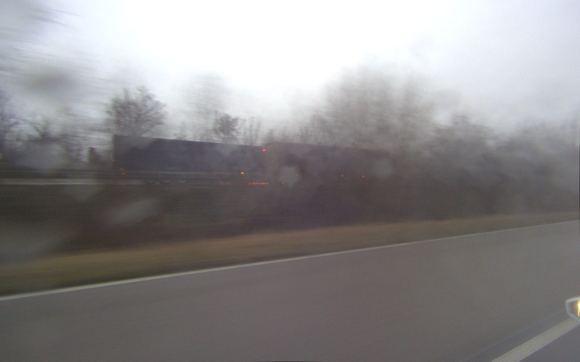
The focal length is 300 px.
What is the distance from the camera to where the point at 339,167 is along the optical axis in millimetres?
14828

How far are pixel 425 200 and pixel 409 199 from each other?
1.19 metres

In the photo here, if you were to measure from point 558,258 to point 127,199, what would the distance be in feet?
35.6

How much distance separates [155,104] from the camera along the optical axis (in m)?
12.4

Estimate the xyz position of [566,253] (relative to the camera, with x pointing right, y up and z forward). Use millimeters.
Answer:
(6102, -1494, 6607)

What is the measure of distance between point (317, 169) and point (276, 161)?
1.81 meters

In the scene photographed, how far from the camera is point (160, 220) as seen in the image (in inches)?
370

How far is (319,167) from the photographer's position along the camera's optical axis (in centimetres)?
1259

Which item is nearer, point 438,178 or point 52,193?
point 52,193

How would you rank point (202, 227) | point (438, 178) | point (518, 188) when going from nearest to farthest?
1. point (202, 227)
2. point (438, 178)
3. point (518, 188)

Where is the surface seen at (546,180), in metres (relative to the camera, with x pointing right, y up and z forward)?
(18.97, 0.21, 22.18)

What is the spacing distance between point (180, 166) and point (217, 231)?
750 inches

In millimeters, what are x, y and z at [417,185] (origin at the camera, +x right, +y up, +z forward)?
(6320, -95, 15044)

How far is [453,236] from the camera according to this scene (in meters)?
8.63

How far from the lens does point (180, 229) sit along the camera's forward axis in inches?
368

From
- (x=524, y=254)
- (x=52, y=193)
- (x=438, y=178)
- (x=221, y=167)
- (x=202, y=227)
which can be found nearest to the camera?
(x=524, y=254)

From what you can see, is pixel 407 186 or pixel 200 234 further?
pixel 407 186

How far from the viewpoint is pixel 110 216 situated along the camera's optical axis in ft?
28.3

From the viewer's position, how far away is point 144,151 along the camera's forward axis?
43.7 ft

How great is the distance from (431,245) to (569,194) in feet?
87.9

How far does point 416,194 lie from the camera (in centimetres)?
1432

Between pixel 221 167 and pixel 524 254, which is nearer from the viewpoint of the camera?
pixel 524 254

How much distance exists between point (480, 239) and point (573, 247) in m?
1.95
